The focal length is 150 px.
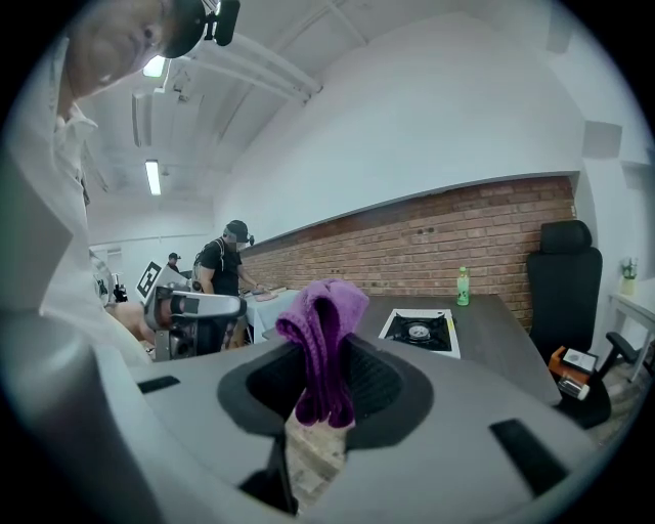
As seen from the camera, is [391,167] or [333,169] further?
[333,169]

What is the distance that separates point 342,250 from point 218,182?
356.8 cm

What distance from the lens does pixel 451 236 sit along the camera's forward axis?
815 mm

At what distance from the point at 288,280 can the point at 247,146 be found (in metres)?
2.358

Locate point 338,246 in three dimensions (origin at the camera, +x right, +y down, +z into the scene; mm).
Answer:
(113, -121, 1385)

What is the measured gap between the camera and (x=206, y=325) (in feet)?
0.588

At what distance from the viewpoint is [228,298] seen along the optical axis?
0.574 feet

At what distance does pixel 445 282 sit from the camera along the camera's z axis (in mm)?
864

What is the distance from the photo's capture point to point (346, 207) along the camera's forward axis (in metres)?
1.127

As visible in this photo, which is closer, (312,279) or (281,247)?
(312,279)

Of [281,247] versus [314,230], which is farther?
[281,247]

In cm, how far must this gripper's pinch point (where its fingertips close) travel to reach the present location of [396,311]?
67.2

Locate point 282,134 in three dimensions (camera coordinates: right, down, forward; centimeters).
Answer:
(-50.3, -147.3, 149.3)

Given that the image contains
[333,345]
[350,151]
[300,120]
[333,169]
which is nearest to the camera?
[333,345]

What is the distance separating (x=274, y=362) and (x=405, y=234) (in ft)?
3.706

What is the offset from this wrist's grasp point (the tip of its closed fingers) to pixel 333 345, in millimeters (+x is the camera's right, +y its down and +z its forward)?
(12, 4, -13)

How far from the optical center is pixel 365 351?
77 mm

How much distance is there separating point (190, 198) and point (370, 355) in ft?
16.837

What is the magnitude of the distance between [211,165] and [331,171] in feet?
9.263

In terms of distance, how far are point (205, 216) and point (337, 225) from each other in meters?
4.141

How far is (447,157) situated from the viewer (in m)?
0.648

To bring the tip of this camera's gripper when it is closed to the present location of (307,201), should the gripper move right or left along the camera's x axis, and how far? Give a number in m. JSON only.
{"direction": "left", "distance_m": 0.161}

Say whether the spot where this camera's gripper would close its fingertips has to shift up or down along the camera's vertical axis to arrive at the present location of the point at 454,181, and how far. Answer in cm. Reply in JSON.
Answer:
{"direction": "up", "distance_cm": 48.6}

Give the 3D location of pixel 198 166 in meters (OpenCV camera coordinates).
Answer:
(-2.522, -1.844, 2.252)

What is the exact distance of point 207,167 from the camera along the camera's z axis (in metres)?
2.367

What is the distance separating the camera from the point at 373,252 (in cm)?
118.3

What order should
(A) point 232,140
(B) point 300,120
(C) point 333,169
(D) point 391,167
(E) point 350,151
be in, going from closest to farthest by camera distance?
(D) point 391,167, (E) point 350,151, (C) point 333,169, (B) point 300,120, (A) point 232,140
